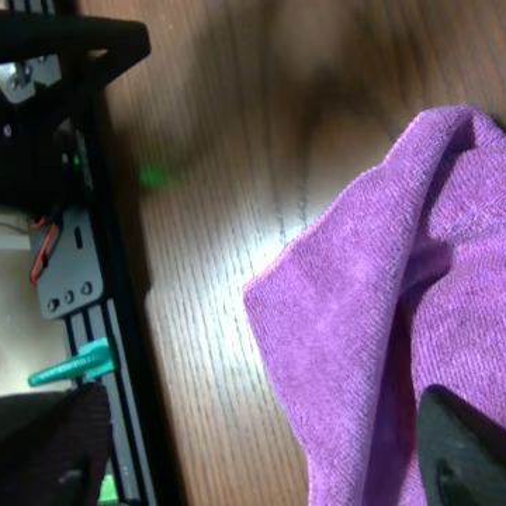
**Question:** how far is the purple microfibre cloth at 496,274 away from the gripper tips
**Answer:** 12.6 centimeters

